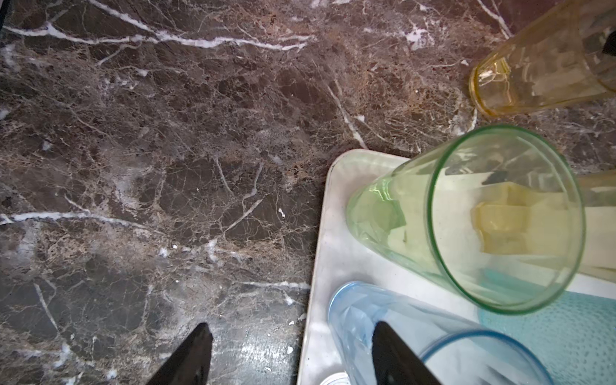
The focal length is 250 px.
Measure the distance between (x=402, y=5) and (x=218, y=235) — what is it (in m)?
0.31

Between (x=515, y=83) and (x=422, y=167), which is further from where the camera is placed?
(x=515, y=83)

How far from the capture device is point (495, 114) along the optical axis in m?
0.29

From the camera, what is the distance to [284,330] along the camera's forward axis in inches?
9.36

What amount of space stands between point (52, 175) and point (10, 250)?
69 millimetres

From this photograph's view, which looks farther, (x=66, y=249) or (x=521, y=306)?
(x=66, y=249)

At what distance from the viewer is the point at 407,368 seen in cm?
7.2

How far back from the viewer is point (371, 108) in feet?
0.90

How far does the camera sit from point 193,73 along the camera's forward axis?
0.24 metres

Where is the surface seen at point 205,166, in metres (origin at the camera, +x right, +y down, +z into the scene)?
(-0.100, -0.024, 0.236)

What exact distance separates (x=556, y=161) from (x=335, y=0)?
9.86 inches

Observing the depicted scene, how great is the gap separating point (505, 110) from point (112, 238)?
40.3cm

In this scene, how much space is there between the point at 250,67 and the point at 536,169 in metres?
0.24

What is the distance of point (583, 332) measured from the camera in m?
0.19

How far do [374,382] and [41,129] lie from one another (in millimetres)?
323

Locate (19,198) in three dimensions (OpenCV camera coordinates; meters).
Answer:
(-0.257, 0.006, 0.202)

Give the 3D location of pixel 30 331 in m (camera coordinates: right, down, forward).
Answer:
(-0.240, 0.112, 0.196)

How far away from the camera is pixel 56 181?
0.687ft

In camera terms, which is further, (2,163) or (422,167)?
(2,163)

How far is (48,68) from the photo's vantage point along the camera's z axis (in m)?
0.21

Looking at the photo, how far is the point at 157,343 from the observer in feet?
0.71

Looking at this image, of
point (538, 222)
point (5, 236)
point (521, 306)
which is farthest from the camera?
point (5, 236)

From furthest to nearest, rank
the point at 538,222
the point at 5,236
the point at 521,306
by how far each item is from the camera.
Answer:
the point at 5,236 → the point at 538,222 → the point at 521,306
